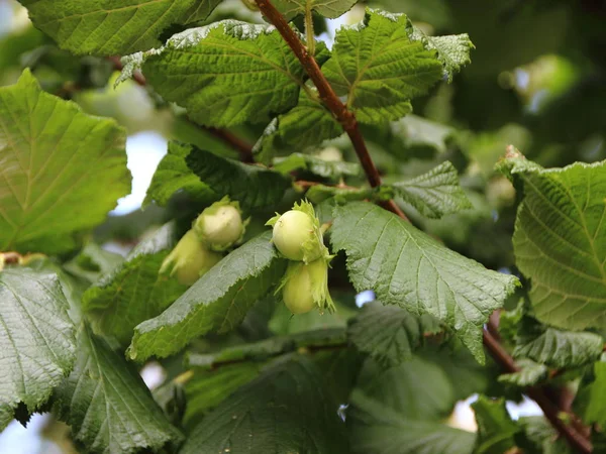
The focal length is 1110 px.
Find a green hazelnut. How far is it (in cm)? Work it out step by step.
Pixel: (189, 259)
Opposite edges: (161, 273), (210, 250)
Size in the image = √((210 − 161)² + (273 − 250)²) = 54 px
Actual size ≈ 2.3 cm
Distance = focal length × actual size / size in the image = 1110 × 2.3 / 54 = 47.3 cm
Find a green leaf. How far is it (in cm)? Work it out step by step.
Pixel: (417, 270)
Opposite edges: (334, 220), (490, 313)
Size in the image = √((490 − 334)² + (313 − 220)²) = 182 px
Actual size ≈ 6.7 cm
Distance = focal length × actual size / size in the image = 1110 × 6.7 / 182 = 40.9 cm
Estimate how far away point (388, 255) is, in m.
0.415
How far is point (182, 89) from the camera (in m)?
0.446
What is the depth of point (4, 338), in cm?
42.0
